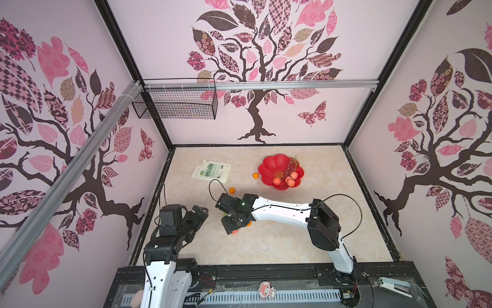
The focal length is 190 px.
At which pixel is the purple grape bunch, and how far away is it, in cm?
(293, 163), 105.8 cm
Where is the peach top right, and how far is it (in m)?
(294, 175), 1.031 m
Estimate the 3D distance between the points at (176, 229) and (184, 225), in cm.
7.7
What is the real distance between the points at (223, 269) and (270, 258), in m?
0.203
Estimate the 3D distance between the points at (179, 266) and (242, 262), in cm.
26.6
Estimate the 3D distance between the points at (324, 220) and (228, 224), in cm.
36.5
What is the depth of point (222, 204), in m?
0.662
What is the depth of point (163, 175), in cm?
114.5
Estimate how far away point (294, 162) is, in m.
1.061
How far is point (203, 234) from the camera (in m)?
0.881
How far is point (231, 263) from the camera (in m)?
0.807
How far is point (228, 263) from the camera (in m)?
0.799
